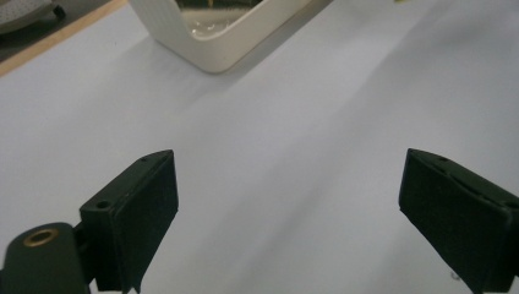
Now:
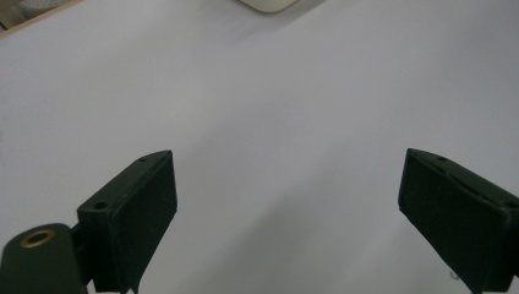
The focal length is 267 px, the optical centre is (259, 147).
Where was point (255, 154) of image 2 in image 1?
[208, 226]
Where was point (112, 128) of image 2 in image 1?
[74, 207]
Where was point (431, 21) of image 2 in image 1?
[358, 78]
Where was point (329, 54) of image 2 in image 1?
[271, 116]
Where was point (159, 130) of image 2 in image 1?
hidden
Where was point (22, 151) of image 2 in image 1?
out of view
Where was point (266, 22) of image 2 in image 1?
[213, 83]
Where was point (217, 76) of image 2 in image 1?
[170, 145]
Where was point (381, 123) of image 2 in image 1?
[315, 186]
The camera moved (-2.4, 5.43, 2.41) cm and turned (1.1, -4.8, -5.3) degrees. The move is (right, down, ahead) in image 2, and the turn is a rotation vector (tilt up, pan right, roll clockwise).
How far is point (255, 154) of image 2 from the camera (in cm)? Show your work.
In image 1: (208, 226)
Lens distortion: small
With the camera's turn undone = (208, 226) rotated by (-1.1, 4.8, 5.3) degrees = (223, 226)
Parallax in y = 226 - 154 = 72 px
Pixels from centre = 226 - 147 = 79 px
Depth = (focal length * move down - pixels from centre * move ahead) / parallax = (267 * 5.43 - 79 * 2.41) / 72 = (1449.81 - 190.39) / 72 = 1259.42 / 72 = 17.5 cm
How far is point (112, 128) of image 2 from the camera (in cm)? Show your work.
In image 1: (74, 207)
Lens distortion: small
With the camera's turn undone = (74, 207) rotated by (-1.1, 4.8, 5.3) degrees = (100, 194)
Parallax in y = 194 - 128 = 66 px
Pixels from centre = 194 - 147 = 47 px
Depth = (focal length * move down - pixels from centre * move ahead) / parallax = (267 * 5.43 - 47 * 2.41) / 66 = (1449.81 - 113.27) / 66 = 1336.54 / 66 = 20.3 cm
